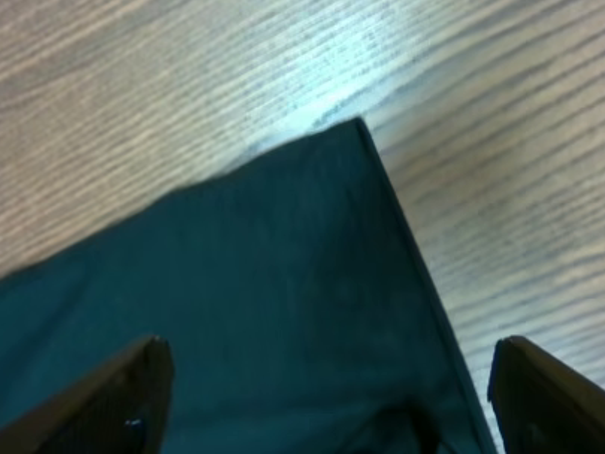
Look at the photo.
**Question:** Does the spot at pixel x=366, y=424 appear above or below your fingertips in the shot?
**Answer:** below

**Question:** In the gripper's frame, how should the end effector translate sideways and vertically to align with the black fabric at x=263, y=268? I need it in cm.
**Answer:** 3.7cm left; 8.1cm down

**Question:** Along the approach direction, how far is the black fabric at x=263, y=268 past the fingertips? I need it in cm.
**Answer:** 15.0cm

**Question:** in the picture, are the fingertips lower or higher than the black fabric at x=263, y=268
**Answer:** lower

